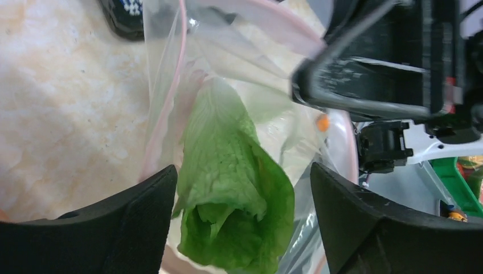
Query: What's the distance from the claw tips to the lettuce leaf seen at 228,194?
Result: 1.9 cm
